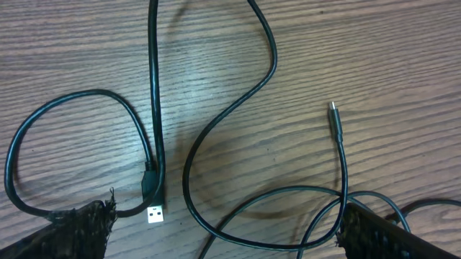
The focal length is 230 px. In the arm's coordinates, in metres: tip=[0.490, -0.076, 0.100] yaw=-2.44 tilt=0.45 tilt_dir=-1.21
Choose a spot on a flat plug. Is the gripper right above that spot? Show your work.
Flat plug: at (153, 213)
Spot straight below the gripper: (209, 168)
Error right in the image ≈ -0.043 m
Error up in the image ≈ -0.033 m
Image right, in the arm's axes = (cos(yaw), sin(yaw)) = (cos(-2.44), sin(-2.44)) = (-0.764, -0.645)
Image up, in the arm's axes = (-sin(yaw), cos(yaw)) = (0.645, -0.764)
Move = error right · image right + error up · image up = -0.043 · (-0.764, -0.645) + (-0.033) · (0.645, -0.764) = (0.012, 0.053) m
Goal = tip + move = (0.490, -0.076) + (0.012, 0.053) = (0.502, -0.023) m
Length of the move = √(0.012² + 0.053²) = 0.054 m
Lined up (within 0.02 m)? 0.054 ≥ 0.02, so no
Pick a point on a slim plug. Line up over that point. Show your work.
Slim plug: at (334, 117)
Spot straight below the gripper: (209, 168)
Error right in the image ≈ 0.109 m
Error up in the image ≈ 0.044 m
Image right, in the arm's axes = (cos(yaw), sin(yaw)) = (cos(-2.44), sin(-2.44)) = (-0.764, -0.645)
Image up, in the arm's axes = (-sin(yaw), cos(yaw)) = (0.645, -0.764)
Move = error right · image right + error up · image up = 0.109 · (-0.764, -0.645) + 0.044 · (0.645, -0.764) = (-0.055, -0.104) m
Goal = tip + move = (0.490, -0.076) + (-0.055, -0.104) = (0.435, -0.180) m
Length of the move = √((-0.055)² + (-0.104)²) = 0.118 m
Lined up before the move (within 0.02 m)? 0.118 ≥ 0.02, so no
